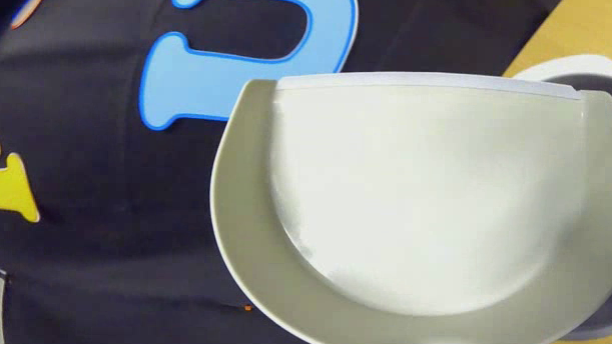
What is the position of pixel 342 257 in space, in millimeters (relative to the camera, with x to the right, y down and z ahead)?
(16, 46, 149)

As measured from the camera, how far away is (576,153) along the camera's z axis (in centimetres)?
11.4

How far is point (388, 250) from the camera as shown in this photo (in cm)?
14.1

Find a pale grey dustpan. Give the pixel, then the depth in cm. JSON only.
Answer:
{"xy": [430, 196], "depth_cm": 13.9}

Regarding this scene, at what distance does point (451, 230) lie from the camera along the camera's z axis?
133 millimetres

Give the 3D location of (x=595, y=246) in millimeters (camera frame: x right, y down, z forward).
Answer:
(122, 35, 92)

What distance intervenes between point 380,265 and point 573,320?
3.58 inches

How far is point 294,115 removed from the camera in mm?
168

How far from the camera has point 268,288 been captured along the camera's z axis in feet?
0.414

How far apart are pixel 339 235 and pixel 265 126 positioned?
7.6 centimetres

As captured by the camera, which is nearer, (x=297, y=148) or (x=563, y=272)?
(x=563, y=272)

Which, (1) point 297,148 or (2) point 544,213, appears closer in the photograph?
(2) point 544,213

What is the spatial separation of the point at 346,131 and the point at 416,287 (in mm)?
92

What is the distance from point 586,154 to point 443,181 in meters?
0.077

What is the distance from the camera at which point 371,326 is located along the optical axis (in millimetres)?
118

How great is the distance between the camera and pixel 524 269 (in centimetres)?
11.6

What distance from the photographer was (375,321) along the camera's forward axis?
0.123m
